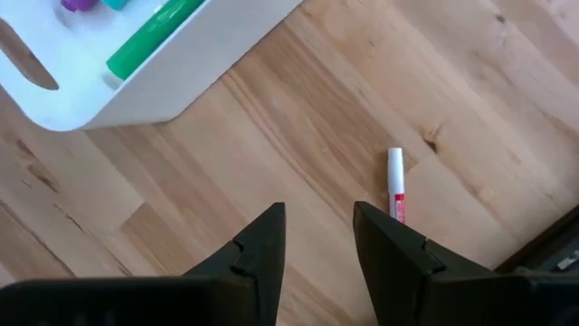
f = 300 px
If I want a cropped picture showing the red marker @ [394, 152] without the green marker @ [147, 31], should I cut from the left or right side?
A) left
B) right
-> A
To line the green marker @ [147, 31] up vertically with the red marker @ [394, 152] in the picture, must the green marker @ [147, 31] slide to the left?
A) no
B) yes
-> A
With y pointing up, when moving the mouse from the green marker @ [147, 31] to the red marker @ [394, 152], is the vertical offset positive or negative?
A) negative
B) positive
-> A
